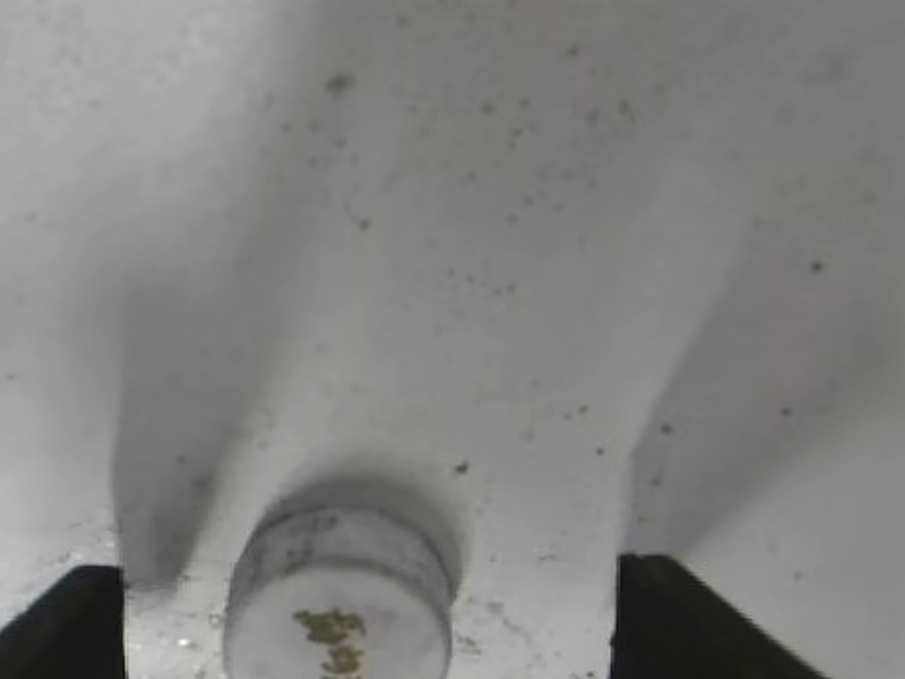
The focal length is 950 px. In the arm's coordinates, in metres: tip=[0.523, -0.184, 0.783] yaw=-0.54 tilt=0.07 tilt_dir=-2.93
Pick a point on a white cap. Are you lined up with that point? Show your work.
White cap: at (338, 648)
Going straight down, the gripper lands at: (374, 633)
Gap right in the picture ~ -0.004 m
Gap up in the picture ~ 0.001 m
Picture right, in the arm's axes = (cos(yaw), sin(yaw)) = (cos(-0.54), sin(-0.54)) = (0.858, -0.514)
Picture up, in the arm's axes = (-sin(yaw), cos(yaw)) = (0.514, 0.858)
Move = gap right * picture right + gap up * picture up = -0.004 * (0.858, -0.514) + 0.001 * (0.514, 0.858) = (-0.003, 0.003) m
Target = tip + move = (0.523, -0.184) + (-0.003, 0.003) = (0.520, -0.181) m
Distance to move = sqrt((-0.003)**2 + 0.003**2) = 0.004 m
Lined up (within 0.02 m)? 0.004 < 0.02, so yes
